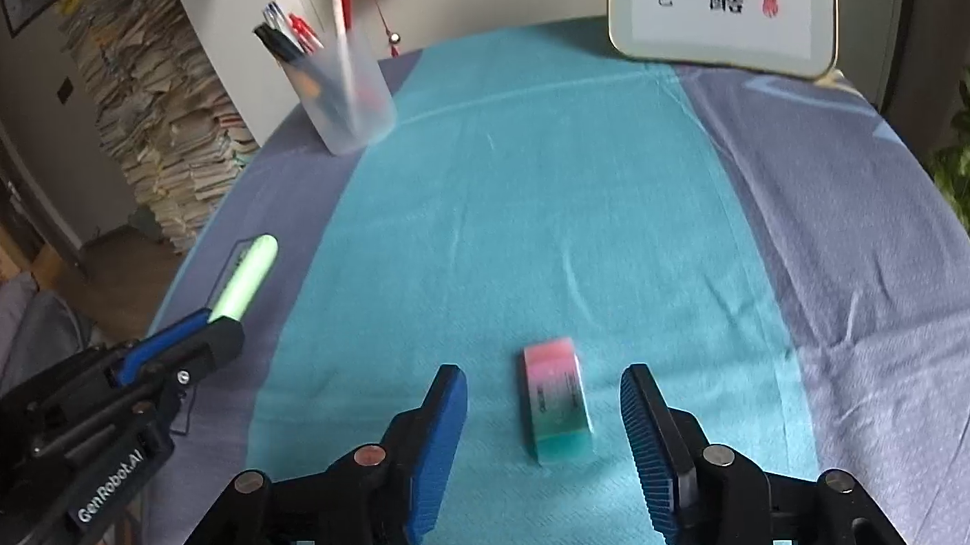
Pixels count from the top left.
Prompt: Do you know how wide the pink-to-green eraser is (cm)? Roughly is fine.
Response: Maybe 2 cm.

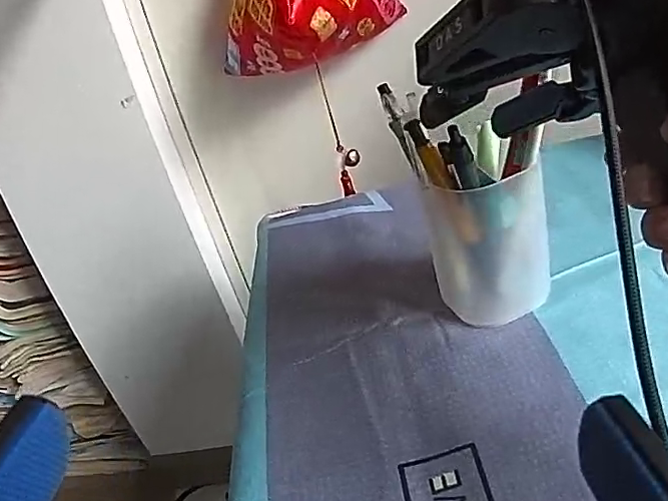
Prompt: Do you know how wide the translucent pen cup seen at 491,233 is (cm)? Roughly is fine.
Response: Maybe 7 cm.

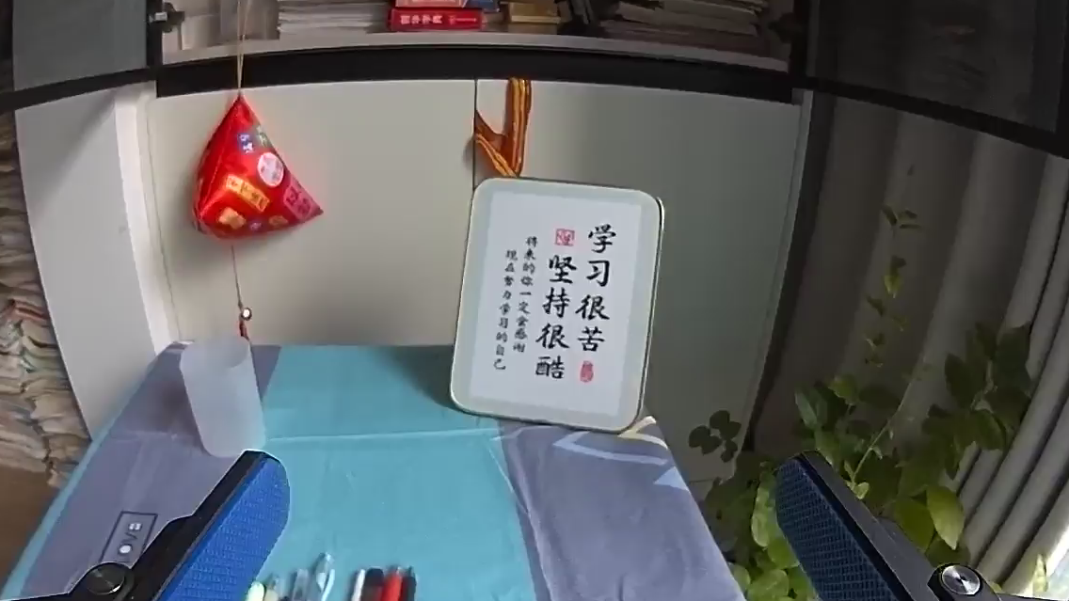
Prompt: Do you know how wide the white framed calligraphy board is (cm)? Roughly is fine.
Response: Maybe 19 cm.

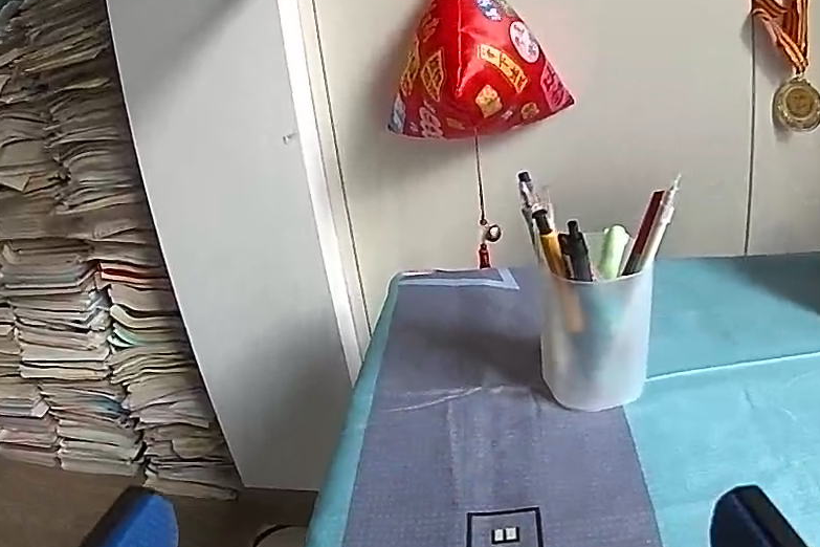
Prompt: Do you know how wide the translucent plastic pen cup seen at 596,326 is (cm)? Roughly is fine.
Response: Maybe 7 cm.

